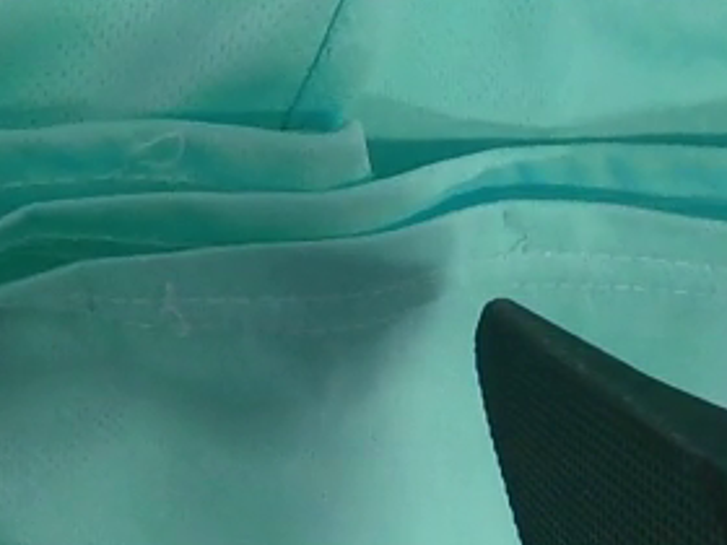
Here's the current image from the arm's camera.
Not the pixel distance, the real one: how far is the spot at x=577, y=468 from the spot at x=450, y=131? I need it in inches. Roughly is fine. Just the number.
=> 3
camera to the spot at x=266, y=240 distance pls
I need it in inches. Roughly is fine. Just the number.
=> 6
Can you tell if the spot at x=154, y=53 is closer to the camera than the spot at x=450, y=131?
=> yep
